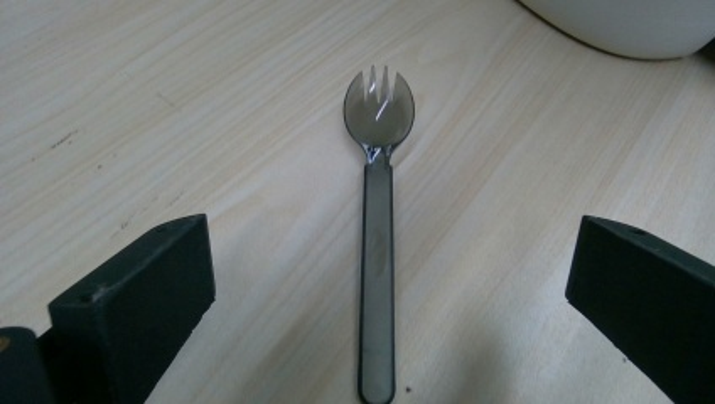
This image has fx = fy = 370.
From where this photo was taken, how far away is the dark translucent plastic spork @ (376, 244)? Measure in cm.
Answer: Roughly 13.2 centimeters
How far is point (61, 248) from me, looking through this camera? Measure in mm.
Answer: Roughly 136 millimeters
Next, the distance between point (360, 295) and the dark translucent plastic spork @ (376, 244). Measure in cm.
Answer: Roughly 1.9 centimeters
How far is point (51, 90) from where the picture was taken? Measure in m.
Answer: Roughly 0.177 meters
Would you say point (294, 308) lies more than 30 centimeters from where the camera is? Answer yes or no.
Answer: No
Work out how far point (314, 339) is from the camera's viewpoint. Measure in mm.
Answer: Roughly 120 millimeters
